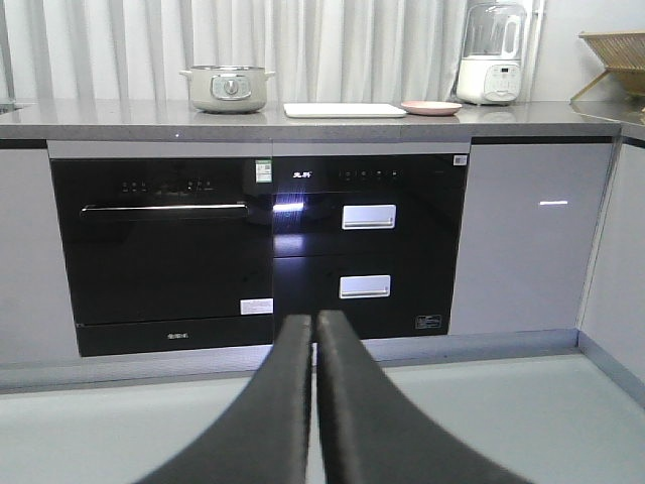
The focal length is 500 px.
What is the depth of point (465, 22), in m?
1.956
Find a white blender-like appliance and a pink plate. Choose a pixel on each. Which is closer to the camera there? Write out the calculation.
White blender-like appliance: at (491, 56), depth ≈ 185.2 cm
Pink plate: at (430, 106), depth ≈ 166.9 cm
Comparison: 166.9 < 185.2
Answer: pink plate
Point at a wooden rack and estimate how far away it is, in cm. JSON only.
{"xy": [616, 50], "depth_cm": 191.3}
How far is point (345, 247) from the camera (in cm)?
153.7
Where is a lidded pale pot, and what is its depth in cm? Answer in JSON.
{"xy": [229, 89], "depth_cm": 150.1}
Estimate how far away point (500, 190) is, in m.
1.535
